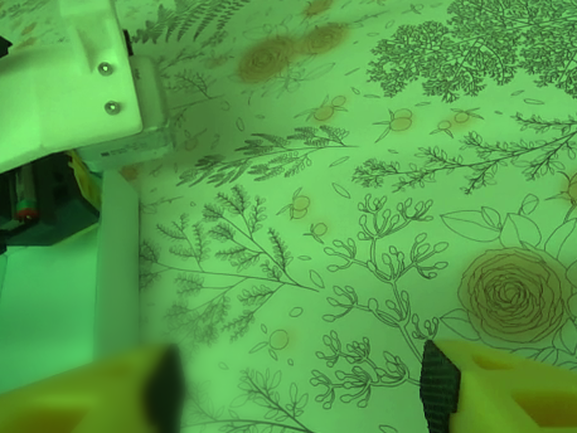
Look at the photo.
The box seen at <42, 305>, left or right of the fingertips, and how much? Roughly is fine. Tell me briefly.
14 centimeters to the left, approximately.
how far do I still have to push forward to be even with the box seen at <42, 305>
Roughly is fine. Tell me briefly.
Around 15 centimeters forward.
